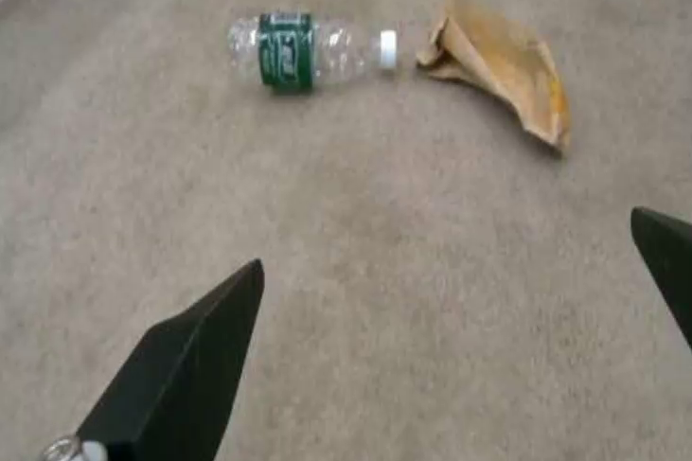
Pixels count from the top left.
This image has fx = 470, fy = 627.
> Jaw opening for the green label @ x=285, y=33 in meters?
0.051 metres
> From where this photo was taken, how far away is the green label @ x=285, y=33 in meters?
0.466 metres
